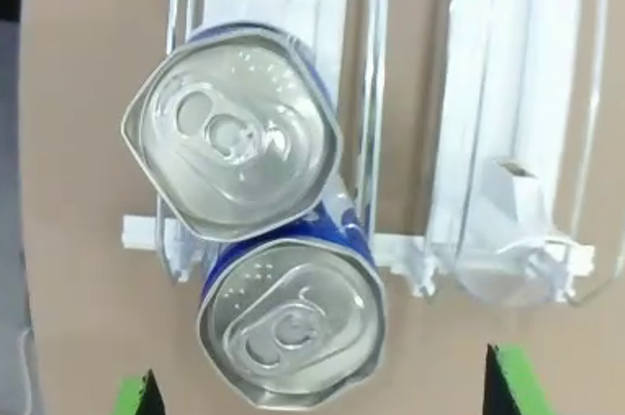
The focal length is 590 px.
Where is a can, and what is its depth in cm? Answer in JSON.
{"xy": [233, 129], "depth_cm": 14.3}
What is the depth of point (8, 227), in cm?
122.3
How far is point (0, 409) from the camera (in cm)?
133.1
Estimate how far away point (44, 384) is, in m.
0.319
